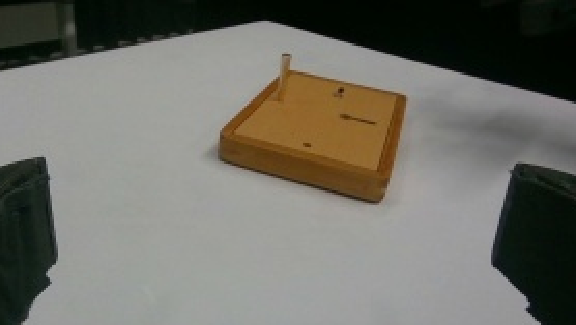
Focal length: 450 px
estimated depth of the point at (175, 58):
20 in
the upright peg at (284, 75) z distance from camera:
16 in
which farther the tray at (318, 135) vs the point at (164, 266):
the tray at (318, 135)
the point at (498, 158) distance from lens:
16 in
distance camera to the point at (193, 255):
9 in
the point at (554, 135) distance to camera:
18 in
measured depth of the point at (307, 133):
13 in
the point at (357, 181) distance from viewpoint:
12 in
